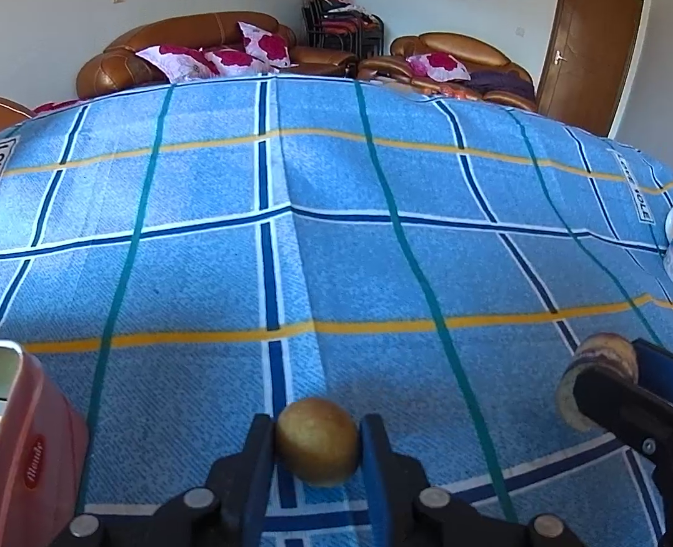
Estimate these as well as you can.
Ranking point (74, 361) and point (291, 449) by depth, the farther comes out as point (74, 361).
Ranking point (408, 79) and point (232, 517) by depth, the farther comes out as point (408, 79).
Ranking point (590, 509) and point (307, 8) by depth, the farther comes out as point (307, 8).
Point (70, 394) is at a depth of 127 millimetres.
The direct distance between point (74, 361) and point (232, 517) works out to 120 millimetres.
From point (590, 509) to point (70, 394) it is 224 millimetres.
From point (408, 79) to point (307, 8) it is 1474 millimetres.
